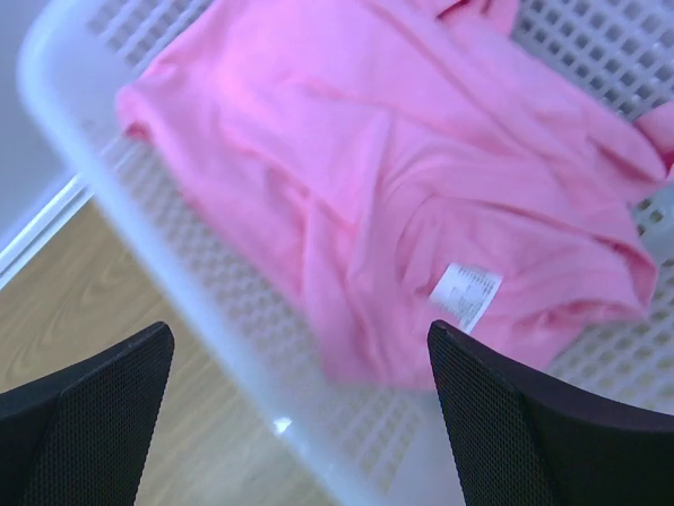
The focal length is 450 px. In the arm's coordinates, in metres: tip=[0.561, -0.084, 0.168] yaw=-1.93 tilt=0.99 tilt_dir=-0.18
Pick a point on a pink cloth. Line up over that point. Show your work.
Pink cloth: at (369, 144)
Where the gripper would land: (348, 327)
Offset right in the picture ≈ 0.012 m
Offset up in the picture ≈ 0.105 m
Picture right, in the arm's axes = (cos(yaw), sin(yaw)) = (cos(-1.93), sin(-1.93)) = (-0.352, -0.936)
Picture up, in the arm's axes = (-sin(yaw), cos(yaw)) = (0.936, -0.352)
Move = offset right × picture right + offset up × picture up = 0.012 × (-0.352, -0.936) + 0.105 × (0.936, -0.352) = (0.094, -0.048) m
Target = tip + move = (0.561, -0.084) + (0.094, -0.048) = (0.655, -0.132) m
Length of the move = √(0.094² + (-0.048)²) = 0.106 m
Lined up already (within 0.02 m)? 0.106 ≥ 0.02, so no
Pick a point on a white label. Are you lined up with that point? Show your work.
White label: at (466, 289)
Where the gripper would land: (348, 327)
Offset right in the picture ≈ 0.062 m
Offset up in the picture ≈ 0.020 m
Picture right, in the arm's axes = (cos(yaw), sin(yaw)) = (cos(-1.93), sin(-1.93)) = (-0.352, -0.936)
Picture up, in the arm's axes = (-sin(yaw), cos(yaw)) = (0.936, -0.352)
Move = offset right × picture right + offset up × picture up = 0.062 × (-0.352, -0.936) + 0.020 × (0.936, -0.352) = (-0.003, -0.065) m
Target = tip + move = (0.561, -0.084) + (-0.003, -0.065) = (0.558, -0.149) m
Length of the move = √((-0.003)² + (-0.065)²) = 0.065 m
Lined up (within 0.02 m)? 0.065 ≥ 0.02, so no
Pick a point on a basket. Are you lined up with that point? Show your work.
Basket: at (373, 442)
Where the gripper would land: (348, 327)
Offset right in the picture ≈ 0.014 m
Offset up in the picture ≈ -0.055 m
Picture right, in the arm's axes = (cos(yaw), sin(yaw)) = (cos(-1.93), sin(-1.93)) = (-0.352, -0.936)
Picture up, in the arm's axes = (-sin(yaw), cos(yaw)) = (0.936, -0.352)
Move = offset right × picture right + offset up × picture up = 0.014 × (-0.352, -0.936) + (-0.055) × (0.936, -0.352) = (-0.056, 0.006) m
Target = tip + move = (0.561, -0.084) + (-0.056, 0.006) = (0.505, -0.078) m
Length of the move = √((-0.056)² + 0.006²) = 0.056 m
Lined up (within 0.02 m)? 0.056 ≥ 0.02, so no
